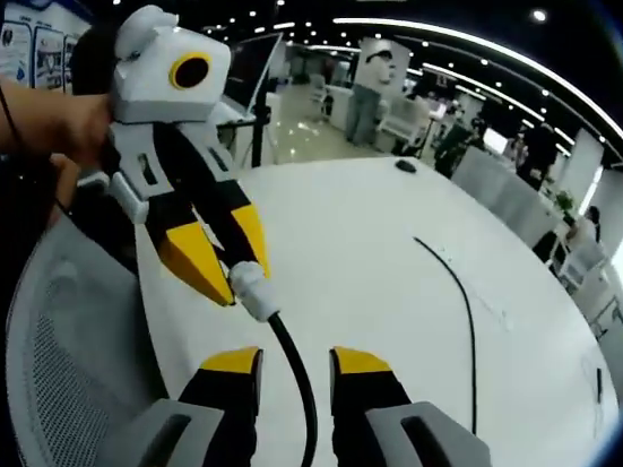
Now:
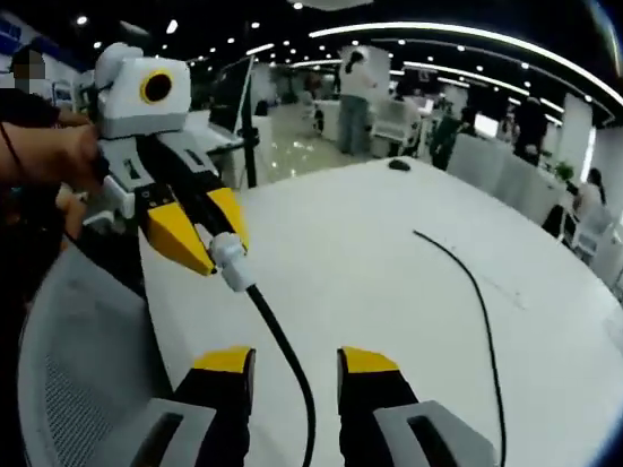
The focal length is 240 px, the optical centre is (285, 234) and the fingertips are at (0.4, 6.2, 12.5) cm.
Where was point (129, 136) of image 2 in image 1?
[146, 122]
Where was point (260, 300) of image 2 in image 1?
[277, 323]
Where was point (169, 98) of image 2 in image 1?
[201, 86]
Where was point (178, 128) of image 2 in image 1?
[203, 119]
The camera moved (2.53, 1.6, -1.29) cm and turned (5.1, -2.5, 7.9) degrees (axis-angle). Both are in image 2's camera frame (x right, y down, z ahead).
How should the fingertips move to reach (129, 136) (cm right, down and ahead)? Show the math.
Match in image 1: (146, 122)
Lens distortion: too large to triangulate
Depth by eye ≈ 15.1 cm
Right of the camera ≈ -12.5 cm
Down from the camera ≈ -7.9 cm
From the fingertips = (right, down, depth) - fingertips = (-12.5, -7.9, 15.1) - (0.4, 6.2, 12.5) = (-12.9, -14.1, 2.6) cm
Would closing now pinch that exact spot? no
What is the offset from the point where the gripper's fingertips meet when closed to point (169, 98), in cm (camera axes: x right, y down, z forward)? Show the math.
Match in image 1: (201, 86)
Lens distortion: too large to triangulate
Depth by eye ≈ 15.3 cm
Right of the camera ≈ -9.3 cm
Down from the camera ≈ -10.8 cm
From the fingertips = (right, down, depth) - fingertips = (-9.3, -10.8, 15.3) - (0.4, 6.2, 12.5) = (-9.7, -17.0, 2.8) cm
Would closing now pinch that exact spot? no
